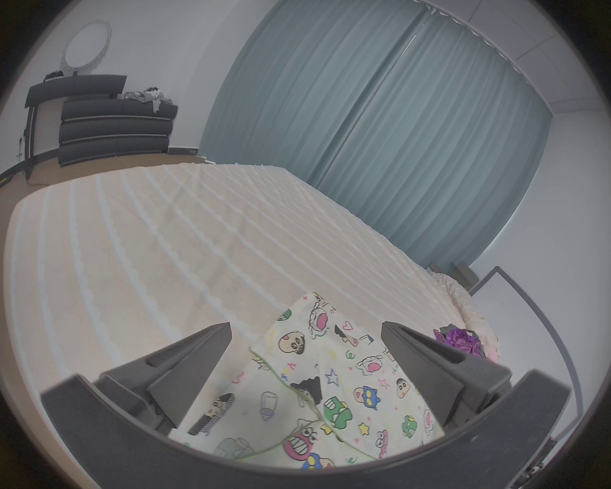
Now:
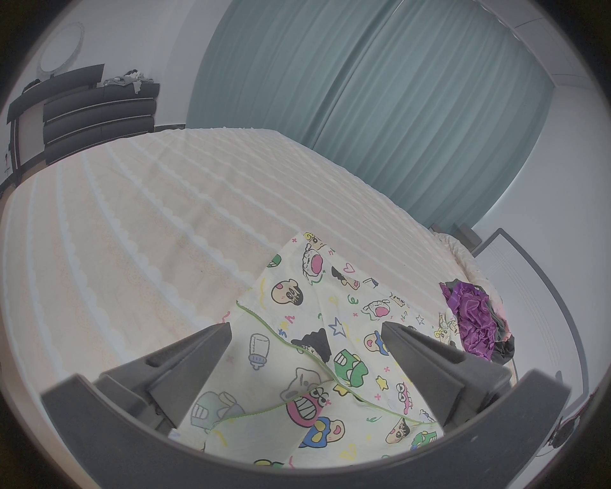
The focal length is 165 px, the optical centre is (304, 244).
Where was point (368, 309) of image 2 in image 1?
[362, 364]
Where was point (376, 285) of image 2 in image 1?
[371, 341]
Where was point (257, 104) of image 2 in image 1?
[268, 139]
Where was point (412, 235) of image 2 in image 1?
[409, 280]
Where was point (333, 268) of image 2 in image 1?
[336, 327]
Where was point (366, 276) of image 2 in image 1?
[363, 332]
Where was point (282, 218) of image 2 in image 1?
[289, 276]
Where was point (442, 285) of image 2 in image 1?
[436, 331]
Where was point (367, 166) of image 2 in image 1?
[369, 206]
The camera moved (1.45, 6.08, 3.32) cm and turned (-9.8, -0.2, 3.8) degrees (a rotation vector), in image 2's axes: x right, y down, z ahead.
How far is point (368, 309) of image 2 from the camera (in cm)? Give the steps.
In image 1: (362, 364)
Lens distortion: too large to triangulate
Depth by eye ≈ 25.3 cm
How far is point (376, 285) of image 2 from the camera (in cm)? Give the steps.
In image 1: (371, 341)
Lens distortion: too large to triangulate
Depth by eye ≈ 30.6 cm
